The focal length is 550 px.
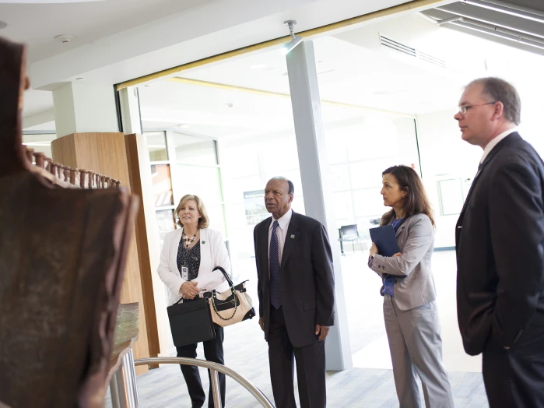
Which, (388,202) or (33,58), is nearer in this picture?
(388,202)

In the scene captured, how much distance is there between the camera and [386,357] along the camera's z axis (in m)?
5.70

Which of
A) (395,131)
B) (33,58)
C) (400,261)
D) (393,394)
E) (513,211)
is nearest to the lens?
(513,211)

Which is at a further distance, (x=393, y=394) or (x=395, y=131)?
(x=395, y=131)

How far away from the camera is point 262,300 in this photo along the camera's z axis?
3843mm

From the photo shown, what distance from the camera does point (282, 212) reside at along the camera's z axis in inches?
152

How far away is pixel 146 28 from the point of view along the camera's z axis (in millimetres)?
5426

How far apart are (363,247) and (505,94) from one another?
16.8 m

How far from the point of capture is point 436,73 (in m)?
10.5

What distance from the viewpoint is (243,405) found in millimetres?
4641

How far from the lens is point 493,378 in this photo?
202 centimetres

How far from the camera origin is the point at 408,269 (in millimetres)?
3365

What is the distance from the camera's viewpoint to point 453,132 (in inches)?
621

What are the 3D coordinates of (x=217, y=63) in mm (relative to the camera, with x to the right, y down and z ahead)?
(-595, -1533, 5948)

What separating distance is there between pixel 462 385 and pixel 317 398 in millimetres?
1497

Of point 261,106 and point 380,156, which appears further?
point 380,156

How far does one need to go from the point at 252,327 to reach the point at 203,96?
13.9 feet

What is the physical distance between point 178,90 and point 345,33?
3075 mm

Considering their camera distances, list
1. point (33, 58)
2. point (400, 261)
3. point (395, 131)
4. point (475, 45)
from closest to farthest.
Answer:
point (400, 261) → point (33, 58) → point (475, 45) → point (395, 131)

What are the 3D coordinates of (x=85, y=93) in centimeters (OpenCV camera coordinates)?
(-216, -129, 631)

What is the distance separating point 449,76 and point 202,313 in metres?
8.71

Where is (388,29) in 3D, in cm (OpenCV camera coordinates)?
(175, -261, 821)

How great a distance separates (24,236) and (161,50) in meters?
5.21
